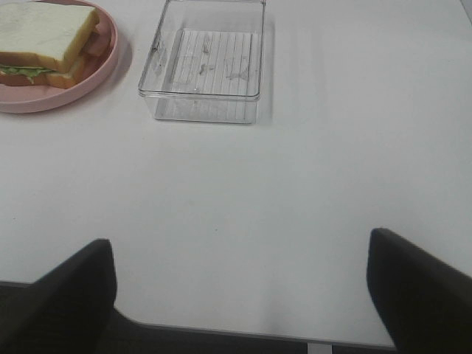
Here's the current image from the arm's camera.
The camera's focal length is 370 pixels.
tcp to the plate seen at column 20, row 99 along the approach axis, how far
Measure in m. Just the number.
0.344
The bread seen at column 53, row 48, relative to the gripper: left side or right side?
left
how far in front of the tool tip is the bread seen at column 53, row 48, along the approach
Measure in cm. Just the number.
35.7
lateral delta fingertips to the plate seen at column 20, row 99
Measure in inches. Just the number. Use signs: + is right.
-9.8
